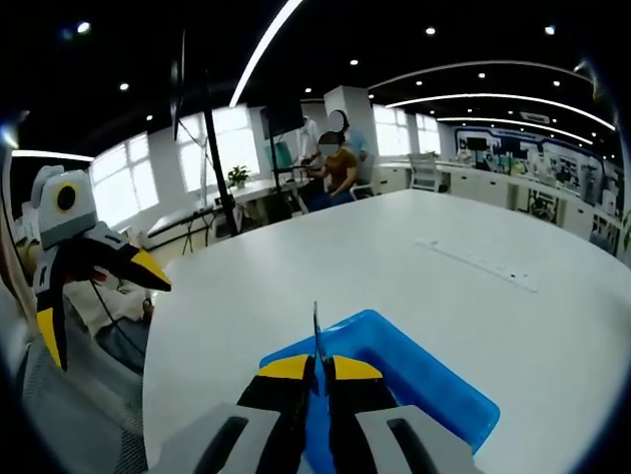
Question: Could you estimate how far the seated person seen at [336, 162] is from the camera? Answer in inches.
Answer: around 84.1 inches

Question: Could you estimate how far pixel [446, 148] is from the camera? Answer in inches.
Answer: around 216.5 inches

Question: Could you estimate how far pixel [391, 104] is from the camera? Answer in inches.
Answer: around 175.1 inches

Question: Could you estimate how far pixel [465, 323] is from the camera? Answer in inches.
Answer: around 8.1 inches

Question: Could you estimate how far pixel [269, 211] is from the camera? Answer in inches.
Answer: around 109.1 inches

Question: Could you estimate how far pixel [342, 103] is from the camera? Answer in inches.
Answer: around 138.3 inches

